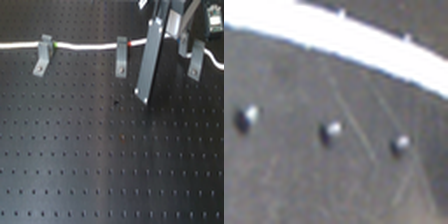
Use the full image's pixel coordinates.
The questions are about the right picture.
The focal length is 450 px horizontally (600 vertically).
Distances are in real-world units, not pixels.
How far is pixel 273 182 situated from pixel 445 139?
63 mm

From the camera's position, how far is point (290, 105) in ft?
0.40

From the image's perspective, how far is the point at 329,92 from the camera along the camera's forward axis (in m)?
0.13

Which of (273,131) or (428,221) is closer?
(273,131)

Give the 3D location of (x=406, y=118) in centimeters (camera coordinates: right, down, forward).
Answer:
(2.2, 0.1, 14.0)

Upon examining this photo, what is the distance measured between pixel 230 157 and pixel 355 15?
4.9 centimetres

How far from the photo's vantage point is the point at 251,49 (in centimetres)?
11.6

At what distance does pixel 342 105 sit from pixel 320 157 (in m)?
0.01

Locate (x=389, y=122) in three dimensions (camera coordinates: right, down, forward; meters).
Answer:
(0.016, 0.002, 0.137)

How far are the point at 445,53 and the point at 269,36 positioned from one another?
0.210ft

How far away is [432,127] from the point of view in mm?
146

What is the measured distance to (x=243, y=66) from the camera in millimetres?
114

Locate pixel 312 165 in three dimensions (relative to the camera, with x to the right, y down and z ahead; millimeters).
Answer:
(-6, 11, 122)

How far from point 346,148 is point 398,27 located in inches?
1.37

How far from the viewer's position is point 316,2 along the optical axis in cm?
12.7

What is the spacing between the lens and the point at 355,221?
0.420 ft

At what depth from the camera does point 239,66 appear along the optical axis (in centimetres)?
11.4

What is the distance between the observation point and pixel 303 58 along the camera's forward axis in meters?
0.12
